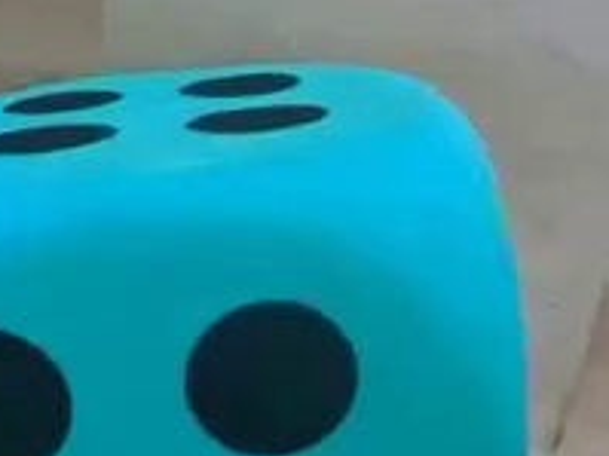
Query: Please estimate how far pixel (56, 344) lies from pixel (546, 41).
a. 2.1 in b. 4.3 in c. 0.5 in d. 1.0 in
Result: b
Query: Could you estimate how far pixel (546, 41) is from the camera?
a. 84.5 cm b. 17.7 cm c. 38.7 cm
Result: b
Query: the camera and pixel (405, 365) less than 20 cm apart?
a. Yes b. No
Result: a
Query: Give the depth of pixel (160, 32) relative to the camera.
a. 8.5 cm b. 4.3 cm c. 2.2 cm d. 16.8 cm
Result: d
